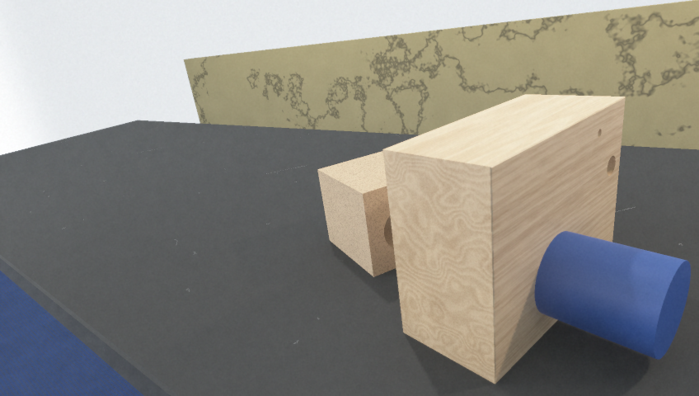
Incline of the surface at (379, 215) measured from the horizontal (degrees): 90 degrees
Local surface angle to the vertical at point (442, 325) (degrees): 0 degrees
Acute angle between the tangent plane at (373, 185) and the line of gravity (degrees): 89 degrees
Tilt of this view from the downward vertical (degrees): 69 degrees
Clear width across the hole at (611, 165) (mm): 12 mm
